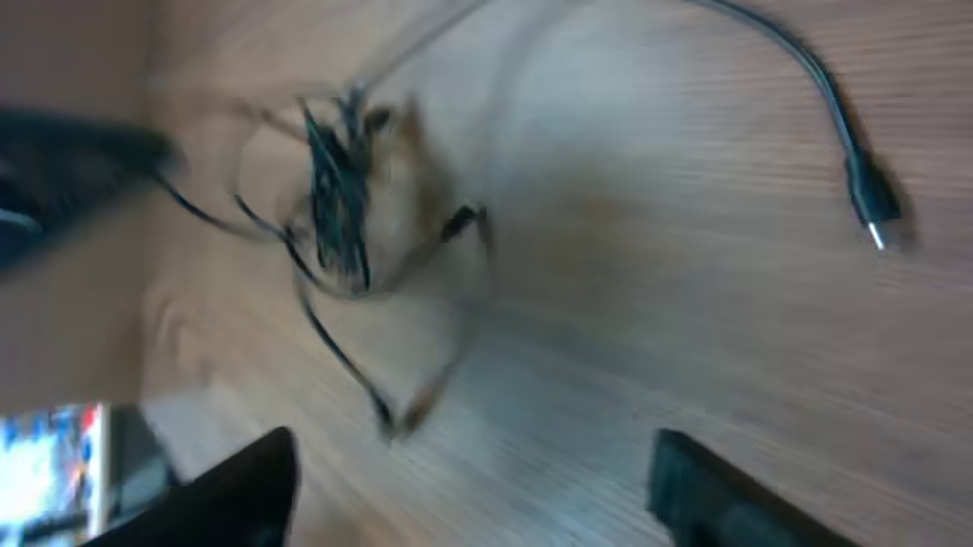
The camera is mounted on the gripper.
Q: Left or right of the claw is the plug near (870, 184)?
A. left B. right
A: B
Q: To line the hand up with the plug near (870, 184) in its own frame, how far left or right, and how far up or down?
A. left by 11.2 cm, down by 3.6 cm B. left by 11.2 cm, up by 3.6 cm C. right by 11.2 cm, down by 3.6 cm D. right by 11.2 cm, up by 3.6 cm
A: D
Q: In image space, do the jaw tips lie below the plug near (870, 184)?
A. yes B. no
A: A
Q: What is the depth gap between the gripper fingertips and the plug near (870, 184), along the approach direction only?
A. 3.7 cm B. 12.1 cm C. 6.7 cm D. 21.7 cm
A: C
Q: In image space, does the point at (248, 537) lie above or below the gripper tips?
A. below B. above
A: A
